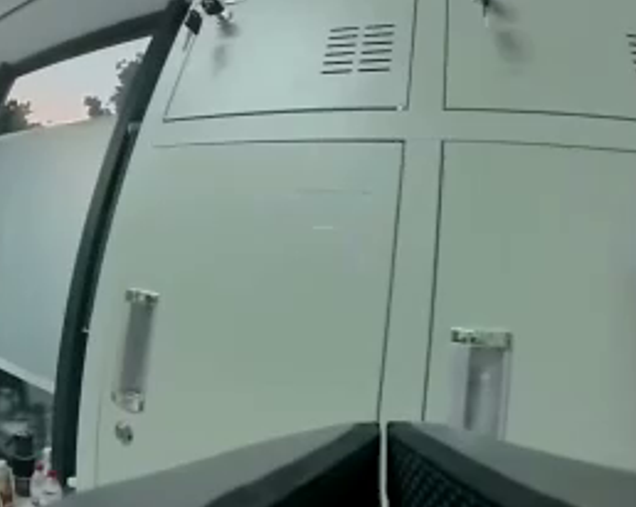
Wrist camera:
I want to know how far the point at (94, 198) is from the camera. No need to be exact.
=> roughly 136 cm
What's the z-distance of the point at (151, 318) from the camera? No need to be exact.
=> roughly 33 cm
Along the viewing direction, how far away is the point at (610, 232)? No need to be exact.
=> roughly 22 cm
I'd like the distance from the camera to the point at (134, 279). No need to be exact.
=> roughly 34 cm
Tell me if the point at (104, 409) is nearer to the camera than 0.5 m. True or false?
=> true
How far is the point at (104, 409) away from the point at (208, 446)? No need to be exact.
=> roughly 12 cm
